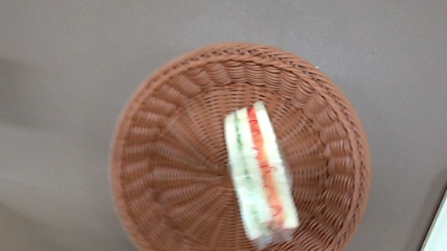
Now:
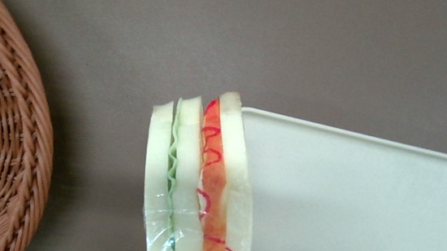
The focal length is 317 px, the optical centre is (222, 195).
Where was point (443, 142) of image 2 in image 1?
out of view
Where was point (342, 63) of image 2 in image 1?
out of view
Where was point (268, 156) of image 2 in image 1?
out of view
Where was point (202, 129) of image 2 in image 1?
out of view
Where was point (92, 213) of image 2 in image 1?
[355, 231]
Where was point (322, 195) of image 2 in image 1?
out of view
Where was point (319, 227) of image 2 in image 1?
out of view
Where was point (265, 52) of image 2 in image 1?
out of view
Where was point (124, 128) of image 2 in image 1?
[388, 175]
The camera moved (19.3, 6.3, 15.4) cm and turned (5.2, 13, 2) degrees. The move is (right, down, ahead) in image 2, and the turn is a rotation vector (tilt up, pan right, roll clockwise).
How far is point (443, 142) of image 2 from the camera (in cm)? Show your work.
Same point in image 1: out of view, so can't triangulate
Depth by eye ≈ 30.0 cm
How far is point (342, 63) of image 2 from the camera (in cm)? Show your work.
Same point in image 1: out of view, so can't triangulate
Depth by eye ≈ 27.5 cm
